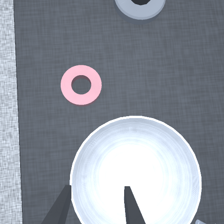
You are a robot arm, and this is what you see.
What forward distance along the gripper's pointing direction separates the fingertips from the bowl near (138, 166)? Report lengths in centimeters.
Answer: 21.8 cm along the approach axis.
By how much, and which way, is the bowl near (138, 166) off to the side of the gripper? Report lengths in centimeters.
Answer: Around 5.5 cm right.
